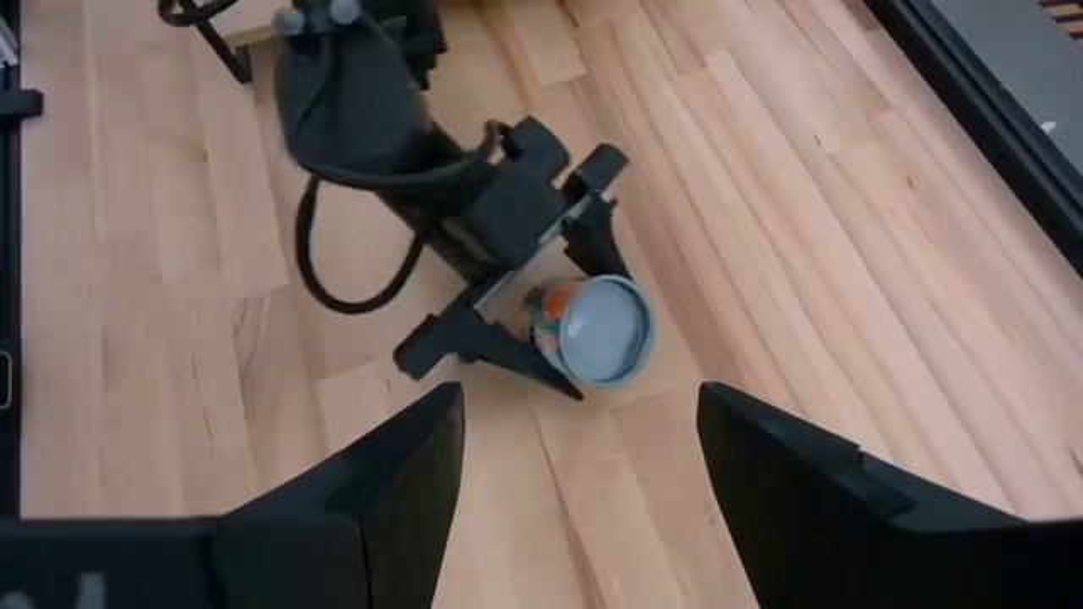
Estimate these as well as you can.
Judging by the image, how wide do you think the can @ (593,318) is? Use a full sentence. The physical width of the can @ (593,318) comes out to 0.071 meters.
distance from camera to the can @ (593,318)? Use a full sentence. The can @ (593,318) appears at a camera distance of 0.311 meters.
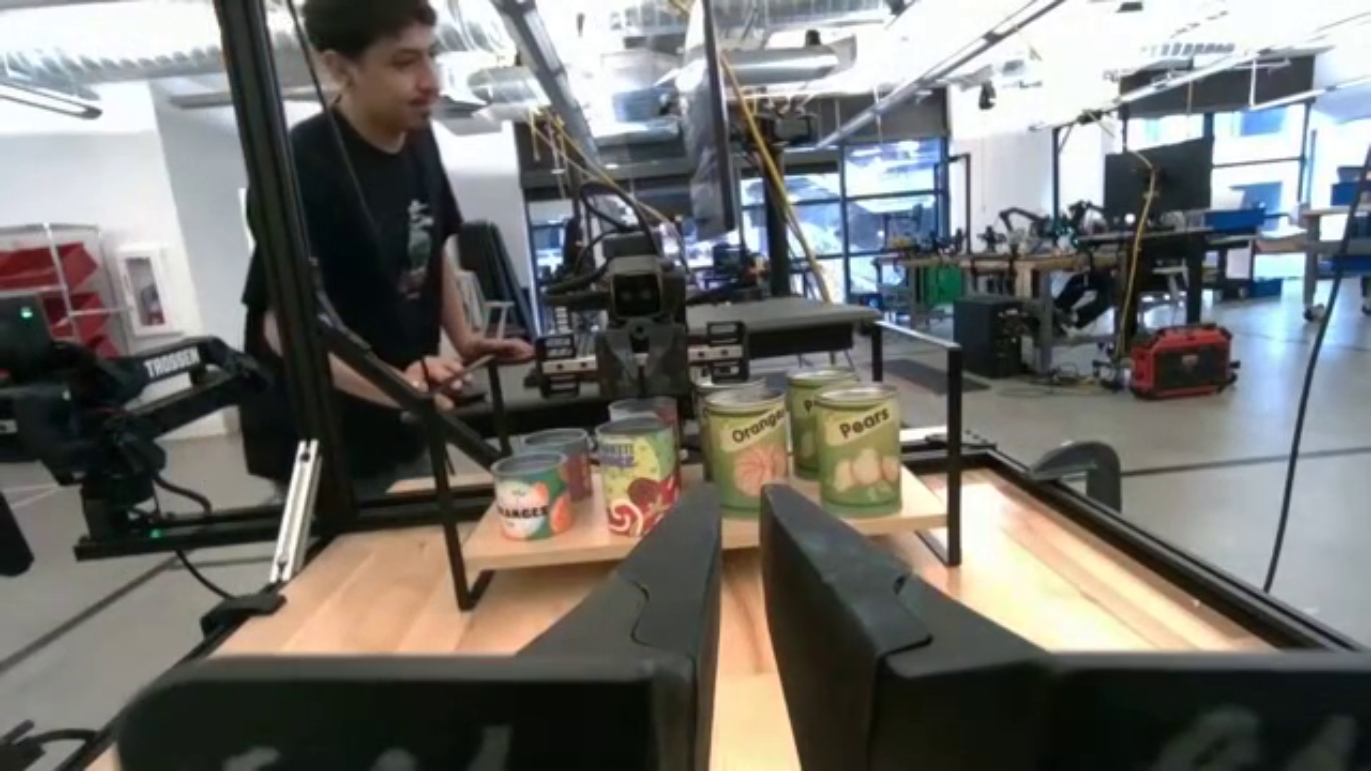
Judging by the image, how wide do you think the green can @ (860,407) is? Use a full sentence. The physical width of the green can @ (860,407) comes out to 0.063 meters.
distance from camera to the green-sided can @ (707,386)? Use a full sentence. The green-sided can @ (707,386) appears at a camera distance of 0.605 meters.
